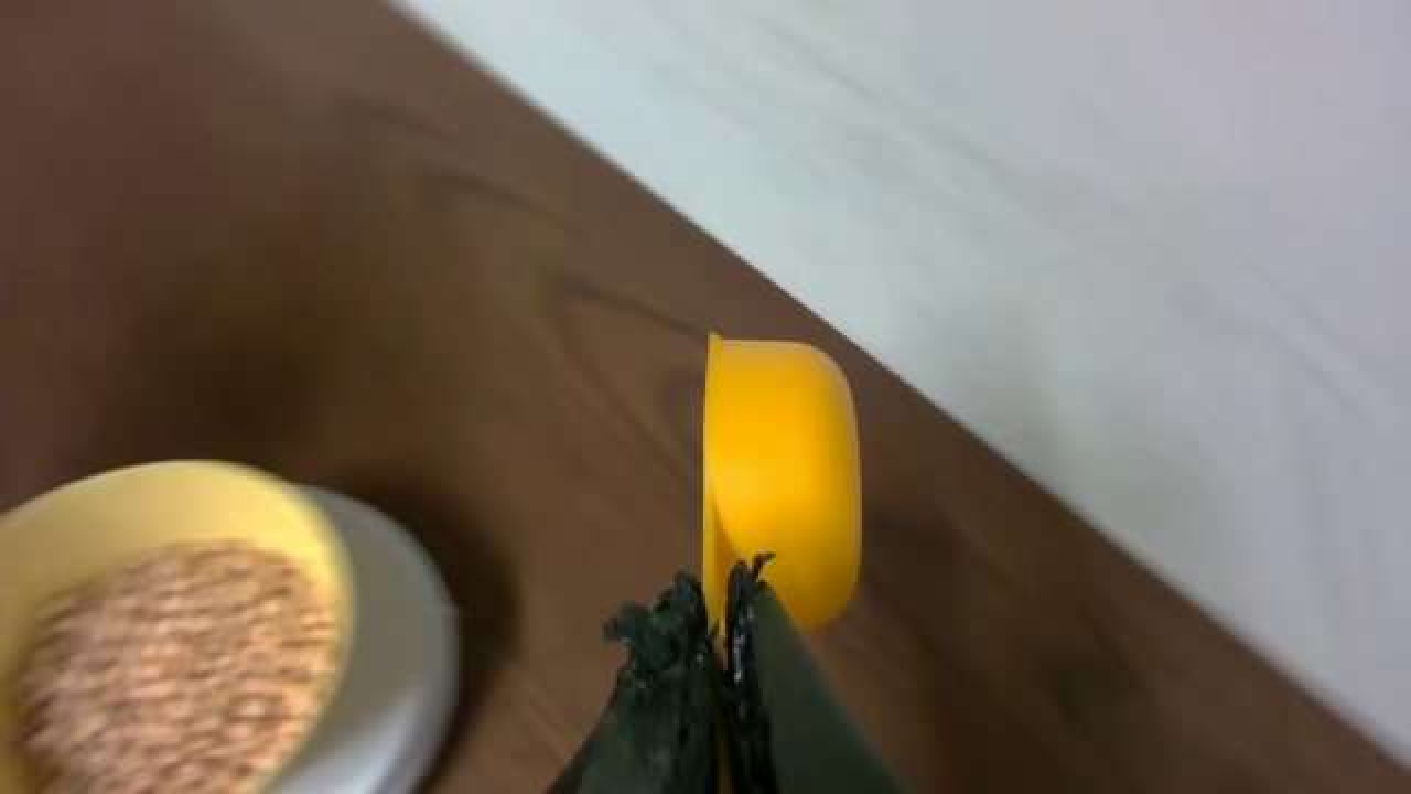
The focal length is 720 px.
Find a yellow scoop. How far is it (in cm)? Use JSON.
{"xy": [781, 426], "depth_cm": 13.3}
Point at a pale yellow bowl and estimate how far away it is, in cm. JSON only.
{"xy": [139, 508], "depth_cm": 24.1}
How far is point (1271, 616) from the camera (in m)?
0.369
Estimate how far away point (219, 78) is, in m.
0.475
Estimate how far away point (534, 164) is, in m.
0.477
